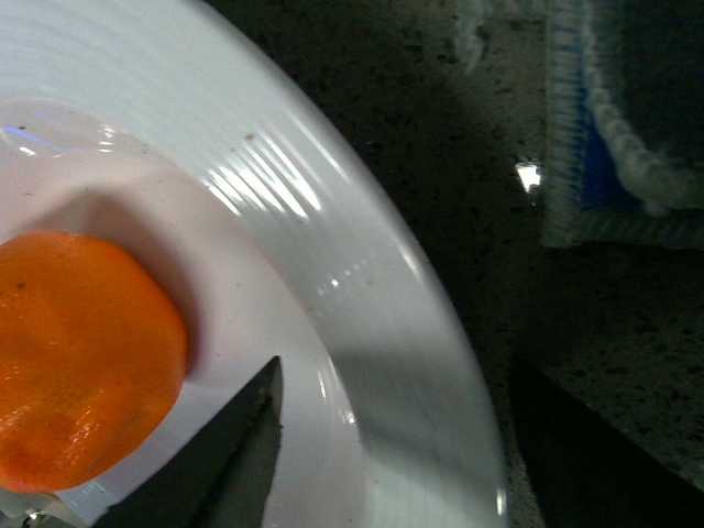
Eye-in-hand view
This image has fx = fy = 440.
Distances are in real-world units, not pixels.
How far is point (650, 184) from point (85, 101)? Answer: 9.2cm
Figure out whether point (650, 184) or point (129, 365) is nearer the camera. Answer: point (650, 184)
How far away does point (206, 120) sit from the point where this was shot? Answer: 6.7cm
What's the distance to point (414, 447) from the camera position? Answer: 7.8cm
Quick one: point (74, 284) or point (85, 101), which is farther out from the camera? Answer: point (74, 284)
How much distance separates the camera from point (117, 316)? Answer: 11.4cm
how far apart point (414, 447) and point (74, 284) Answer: 9.2cm
